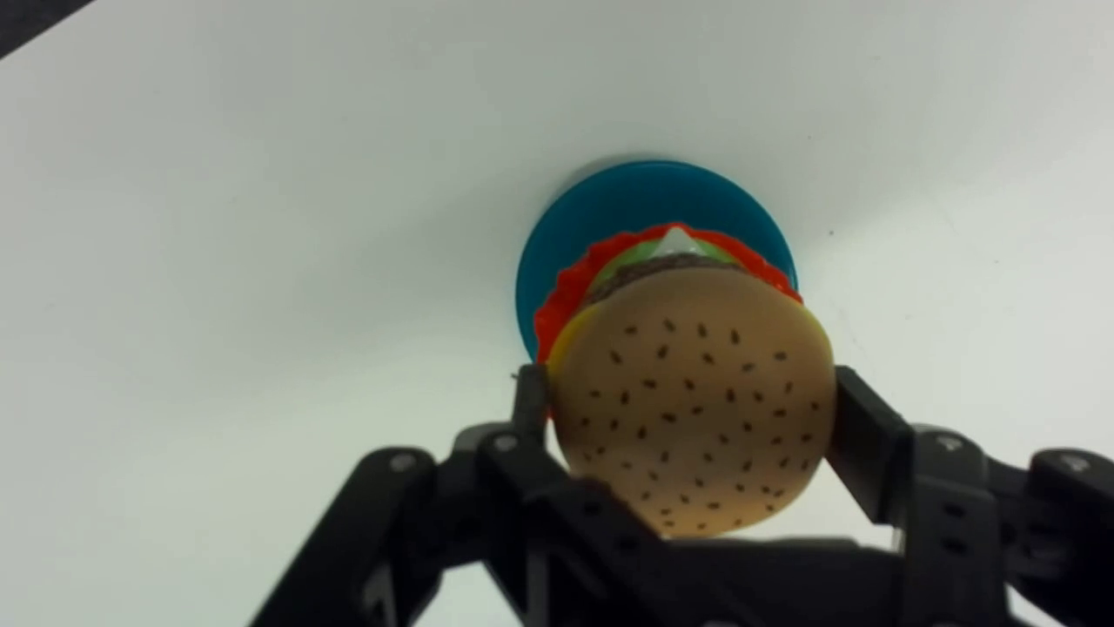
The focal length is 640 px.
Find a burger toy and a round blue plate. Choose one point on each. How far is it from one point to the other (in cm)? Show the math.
Burger toy: pixel (674, 336), depth ≈ 13.6 cm
Round blue plate: pixel (644, 194), depth ≈ 21.9 cm
Gap in the image plane ≈ 4.6 cm
Depth gap = 21.9 − 13.6 = 8.3 cm
Total distance = √(gap in the image plane² + depth gap²) = √(4.6² + 8.3²) = 9.5 cm
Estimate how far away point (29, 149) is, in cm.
26.9
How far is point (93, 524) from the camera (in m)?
0.307
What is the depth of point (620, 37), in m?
0.218
